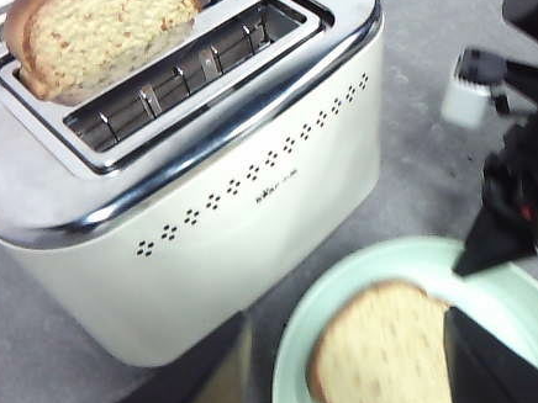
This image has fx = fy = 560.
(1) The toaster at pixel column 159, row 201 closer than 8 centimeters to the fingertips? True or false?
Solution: False.
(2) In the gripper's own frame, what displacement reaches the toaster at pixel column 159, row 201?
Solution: 9.0 centimeters left; 2.6 centimeters down; 14.1 centimeters forward.
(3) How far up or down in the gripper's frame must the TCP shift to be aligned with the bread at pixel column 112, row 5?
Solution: 5.8 centimeters up.
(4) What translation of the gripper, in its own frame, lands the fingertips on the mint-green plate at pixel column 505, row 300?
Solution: 11.3 centimeters right; 14.6 centimeters down; 24.9 centimeters forward.
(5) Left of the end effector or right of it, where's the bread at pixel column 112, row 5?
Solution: Left.
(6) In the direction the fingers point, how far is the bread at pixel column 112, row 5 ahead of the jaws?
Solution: Around 21.8 centimeters.
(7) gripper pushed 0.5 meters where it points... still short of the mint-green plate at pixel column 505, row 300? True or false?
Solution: False.
